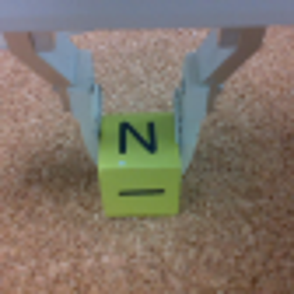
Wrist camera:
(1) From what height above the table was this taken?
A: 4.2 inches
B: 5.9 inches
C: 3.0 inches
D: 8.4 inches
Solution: B
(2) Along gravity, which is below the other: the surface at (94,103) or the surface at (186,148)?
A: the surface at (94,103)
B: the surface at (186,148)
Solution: B
